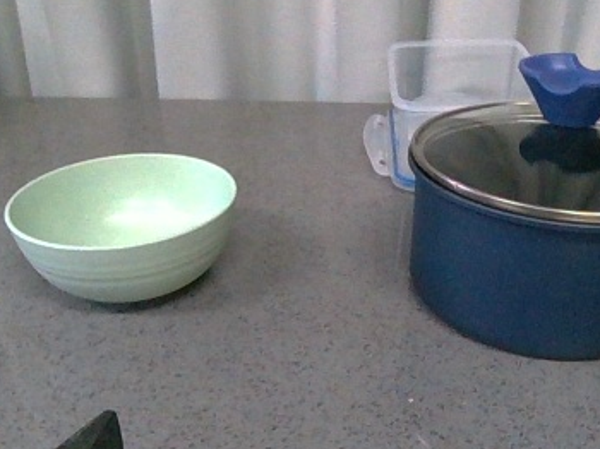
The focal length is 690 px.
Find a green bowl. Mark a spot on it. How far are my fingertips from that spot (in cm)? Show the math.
Where the fingertips would meet: at (386, 430), depth ≈ 10.0 cm
Green bowl: at (120, 227), depth ≈ 46.1 cm
Ahead = object depth − fingertip depth = 46.1 − 10.0 = 36.1 cm
Right of the fingertips ≈ -15.2 cm
Down from the fingertips ≈ -5.7 cm
Distance = √(ahead² + right² + down²) = √(36.1² + (-15.2)² + (-5.7)²) = 39.6 cm
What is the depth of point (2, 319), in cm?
39.2
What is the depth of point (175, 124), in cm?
69.9
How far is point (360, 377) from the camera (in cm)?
34.7
